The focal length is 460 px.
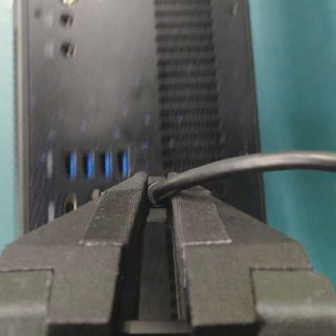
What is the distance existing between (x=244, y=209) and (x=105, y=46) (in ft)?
0.333

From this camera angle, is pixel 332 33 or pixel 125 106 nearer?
pixel 125 106

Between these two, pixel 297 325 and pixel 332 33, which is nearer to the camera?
pixel 297 325

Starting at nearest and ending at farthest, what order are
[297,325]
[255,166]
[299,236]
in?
[297,325] < [255,166] < [299,236]

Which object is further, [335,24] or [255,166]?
[335,24]

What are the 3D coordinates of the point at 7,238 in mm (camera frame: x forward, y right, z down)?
(378, -134, 59)

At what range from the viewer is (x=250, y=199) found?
216mm

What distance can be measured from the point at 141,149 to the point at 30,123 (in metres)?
0.053

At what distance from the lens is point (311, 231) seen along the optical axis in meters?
0.407

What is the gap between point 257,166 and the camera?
4.68 inches

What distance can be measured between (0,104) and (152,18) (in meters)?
0.214

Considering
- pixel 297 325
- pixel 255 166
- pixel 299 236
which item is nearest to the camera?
pixel 297 325

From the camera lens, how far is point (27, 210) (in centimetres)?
20.7

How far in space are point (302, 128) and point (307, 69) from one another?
0.183 ft

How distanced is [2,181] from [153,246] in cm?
22.0

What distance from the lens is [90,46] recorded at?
218mm

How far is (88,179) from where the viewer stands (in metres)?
0.211

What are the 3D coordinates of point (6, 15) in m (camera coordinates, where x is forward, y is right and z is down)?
(0.396, -0.141, -0.132)

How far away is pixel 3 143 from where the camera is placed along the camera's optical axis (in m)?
0.385

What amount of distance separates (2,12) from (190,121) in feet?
0.859

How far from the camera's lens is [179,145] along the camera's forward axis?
0.216 meters

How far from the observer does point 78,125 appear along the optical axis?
0.213 meters

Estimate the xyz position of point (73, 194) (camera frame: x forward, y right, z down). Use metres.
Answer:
(0.209, -0.043, 0.012)
